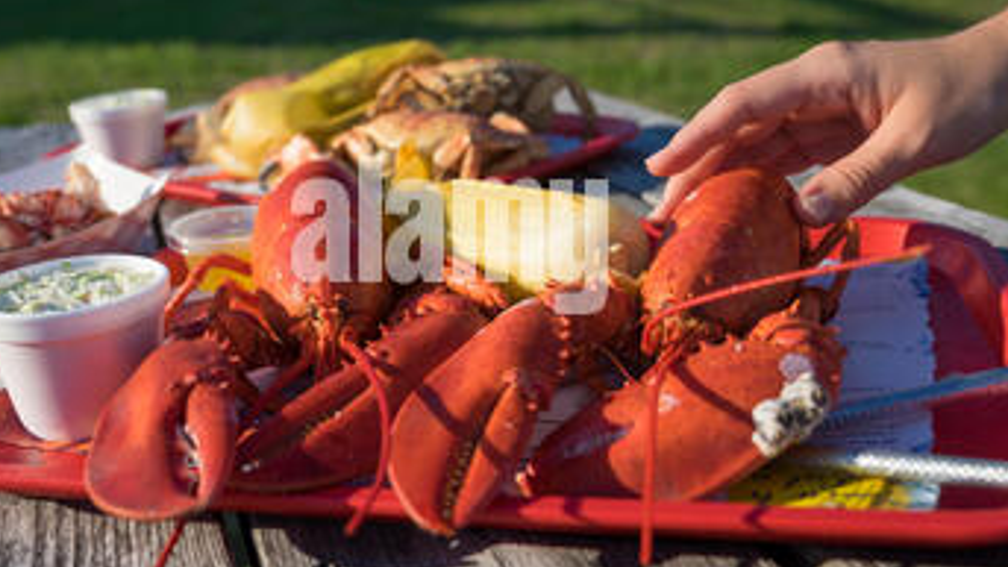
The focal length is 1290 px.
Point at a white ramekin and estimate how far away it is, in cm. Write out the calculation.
Pixel: (72, 348)
Edge pixels: (7, 389), (168, 280)
Apparent size = √((168 - 7)² + (389 - 280)²) = 194 px
Actual size ≈ 6.8 cm
Distance = focal length · actual size / apparent size = 1290 · 6.8 / 194 = 45.2 cm
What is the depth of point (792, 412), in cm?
38.3
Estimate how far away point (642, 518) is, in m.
0.38
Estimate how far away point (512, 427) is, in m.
0.40
